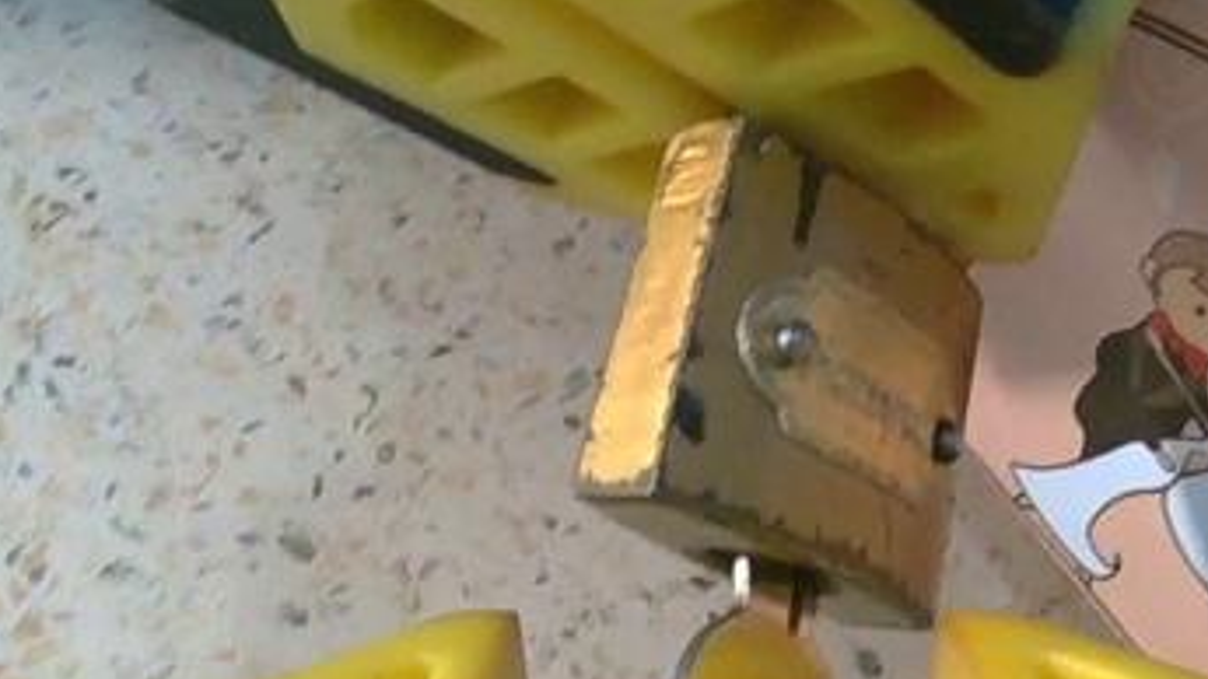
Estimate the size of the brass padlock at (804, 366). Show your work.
Real span ≈ 2.5 cm
Edge pixels: (751, 558), (855, 184)
Span in pixels = sqrt((855 - 751)^2 + (558 - 184)^2) = 388 px
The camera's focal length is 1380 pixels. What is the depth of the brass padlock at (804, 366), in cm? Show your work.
Depth = focal length * real span / span in pixels = 1380 * 2.5 / 388 = 8.9 cm
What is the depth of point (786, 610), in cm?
9.1
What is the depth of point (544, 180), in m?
0.109
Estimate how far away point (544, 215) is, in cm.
19.6
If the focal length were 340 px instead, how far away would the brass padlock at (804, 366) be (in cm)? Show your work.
Depth = focal length * real span / span in pixels = 340 * 2.5 / 388 = 2.2 cm
